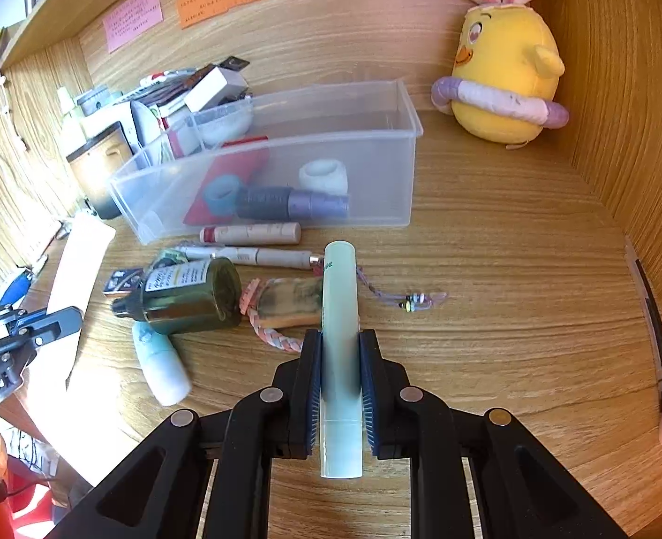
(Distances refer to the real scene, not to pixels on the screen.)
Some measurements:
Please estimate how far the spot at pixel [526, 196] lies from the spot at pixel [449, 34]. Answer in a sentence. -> The distance separating the spot at pixel [526, 196] and the spot at pixel [449, 34] is roughly 26.8 centimetres.
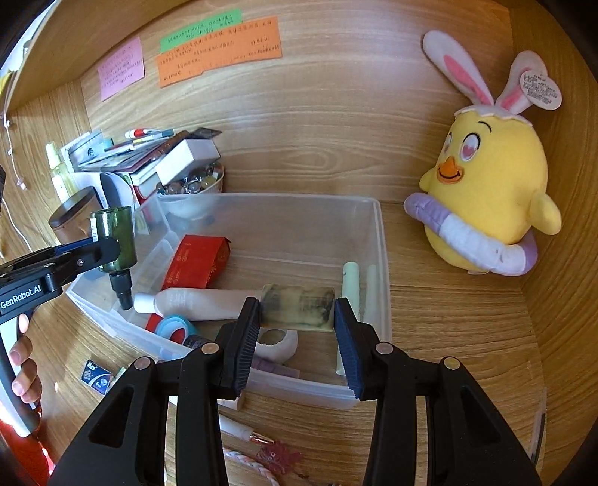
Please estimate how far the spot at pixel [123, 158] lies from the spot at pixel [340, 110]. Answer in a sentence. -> The distance separating the spot at pixel [123, 158] and the spot at pixel [340, 110] is roughly 29.5 centimetres.
